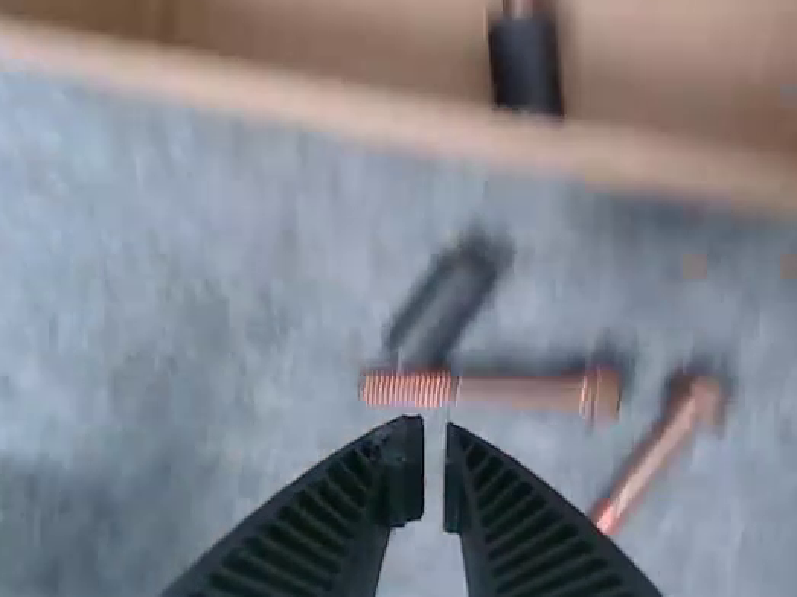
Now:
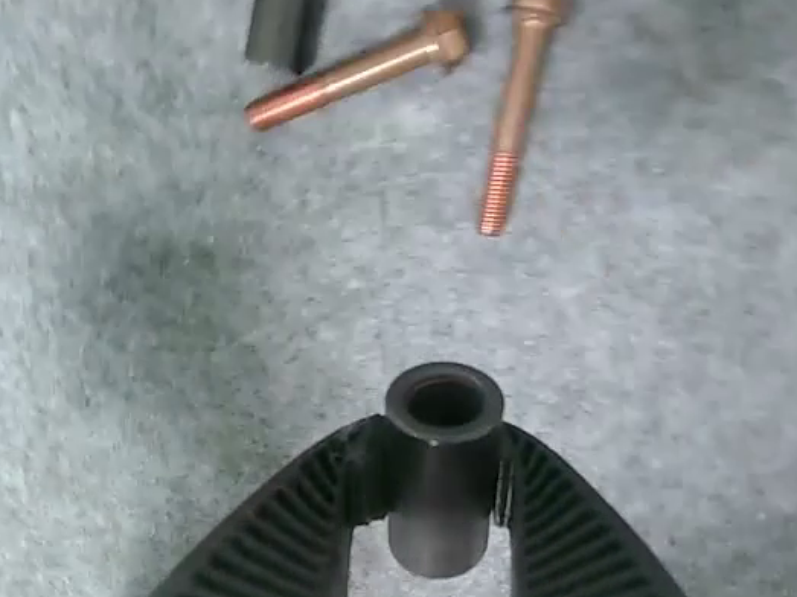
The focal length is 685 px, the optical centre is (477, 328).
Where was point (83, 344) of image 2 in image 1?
[77, 532]
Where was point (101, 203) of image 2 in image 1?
[159, 403]
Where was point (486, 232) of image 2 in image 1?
hidden
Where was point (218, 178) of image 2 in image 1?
[300, 424]
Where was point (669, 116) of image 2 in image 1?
[785, 527]
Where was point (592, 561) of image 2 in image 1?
on the gripper
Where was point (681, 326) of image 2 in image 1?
out of view
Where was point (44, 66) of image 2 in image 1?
[153, 252]
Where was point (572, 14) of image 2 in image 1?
[725, 404]
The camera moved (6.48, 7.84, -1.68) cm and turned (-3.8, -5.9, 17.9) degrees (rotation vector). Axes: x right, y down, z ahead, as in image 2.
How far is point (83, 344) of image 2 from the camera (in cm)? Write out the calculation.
Match in image 1: (77, 532)
Lens distortion: small
Without the rotation = (77, 532) rotated by (3.8, 5.9, -17.9) degrees = (241, 570)
Parallax in y = 570 - 344 = 226 px
Pixels from centre = 570 - 328 = 242 px
Depth = (focal length · move down - pixels from centre · move ahead) / parallax = (685 · 7.84 - 242 · (-1.68)) / 226 = (5370.4 - (-406.56)) / 226 = 5776.96 / 226 = 25.6 cm
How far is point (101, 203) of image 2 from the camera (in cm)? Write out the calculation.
Match in image 1: (159, 403)
Lens distortion: small
Without the rotation = (159, 403) rotated by (3.8, 5.9, -17.9) degrees = (272, 435)
Parallax in y = 435 - 203 = 232 px
Pixels from centre = 435 - 328 = 107 px
Depth = (focal length · move down - pixels from centre · move ahead) / parallax = (685 · 7.84 - 107 · (-1.68)) / 232 = (5370.4 - (-179.76)) / 232 = 5550.16 / 232 = 23.9 cm
